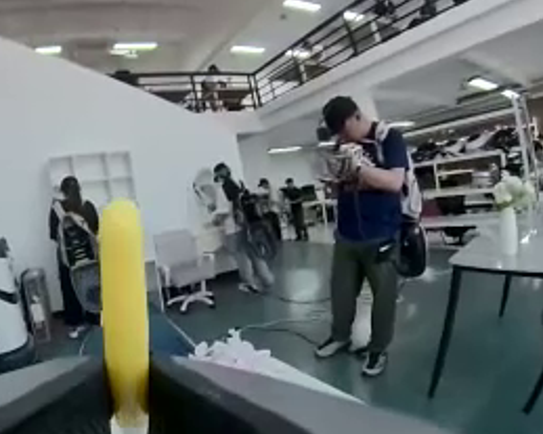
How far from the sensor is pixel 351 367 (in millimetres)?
2023

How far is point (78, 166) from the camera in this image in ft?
9.581

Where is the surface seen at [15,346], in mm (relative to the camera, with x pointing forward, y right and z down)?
(1672, -1724, 1006)

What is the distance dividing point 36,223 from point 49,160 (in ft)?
2.342

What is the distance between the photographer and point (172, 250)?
3295 mm

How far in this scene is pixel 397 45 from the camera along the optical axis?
3.974 m

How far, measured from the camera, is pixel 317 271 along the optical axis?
4302 mm

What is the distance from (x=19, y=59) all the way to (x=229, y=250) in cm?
340.6

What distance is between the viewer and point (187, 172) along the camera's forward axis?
3787 millimetres

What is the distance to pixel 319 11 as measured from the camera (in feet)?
23.452

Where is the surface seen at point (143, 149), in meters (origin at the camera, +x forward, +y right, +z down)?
(3.404, -1.432, -0.787)

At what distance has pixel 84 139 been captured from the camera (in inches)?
117.01

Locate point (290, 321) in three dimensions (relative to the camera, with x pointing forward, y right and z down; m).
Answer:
(2.812, 0.190, 0.894)

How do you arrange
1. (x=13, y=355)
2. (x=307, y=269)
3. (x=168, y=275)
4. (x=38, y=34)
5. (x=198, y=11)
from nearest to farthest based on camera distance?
(x=13, y=355), (x=168, y=275), (x=307, y=269), (x=38, y=34), (x=198, y=11)

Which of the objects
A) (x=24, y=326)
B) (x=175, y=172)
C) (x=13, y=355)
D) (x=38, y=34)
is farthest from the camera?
(x=38, y=34)

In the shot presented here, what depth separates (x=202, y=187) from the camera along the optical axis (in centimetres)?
393.9

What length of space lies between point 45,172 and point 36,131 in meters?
0.493

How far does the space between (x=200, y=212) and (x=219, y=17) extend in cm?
533.1

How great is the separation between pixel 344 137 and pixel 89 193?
103.79 inches

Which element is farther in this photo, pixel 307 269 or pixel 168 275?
pixel 307 269

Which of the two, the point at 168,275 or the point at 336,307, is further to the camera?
the point at 168,275

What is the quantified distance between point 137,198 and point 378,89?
3.815 metres

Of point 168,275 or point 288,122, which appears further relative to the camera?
point 288,122
